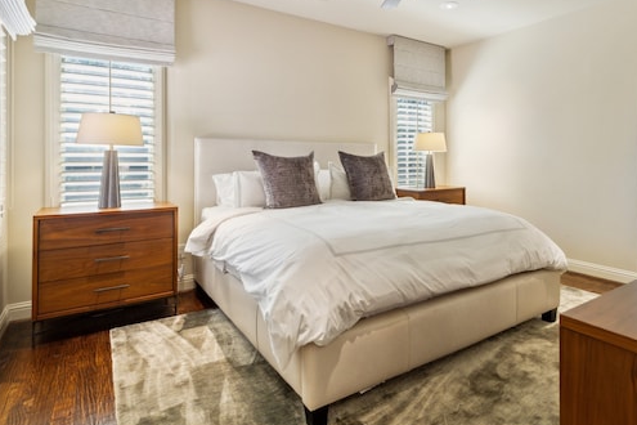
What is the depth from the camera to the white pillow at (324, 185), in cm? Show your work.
Edge pixels: (322, 168), (325, 201)
True span parallel to the image plane ≈ 30.2 cm
Span in pixels = sqrt((325 - 322)^2 + (201 - 168)^2) = 33 px
Focal length ≈ 380 px
Distance = focal length * true span / span in pixels = 380 * 30.2 / 33 = 347.8 cm
